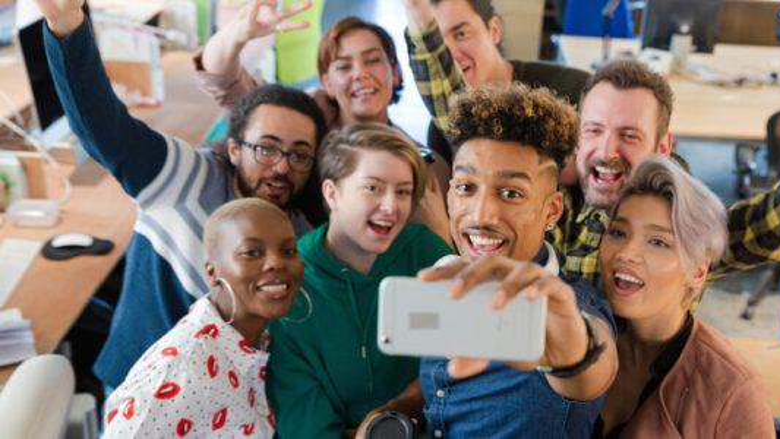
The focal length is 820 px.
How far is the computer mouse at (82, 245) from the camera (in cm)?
295.1
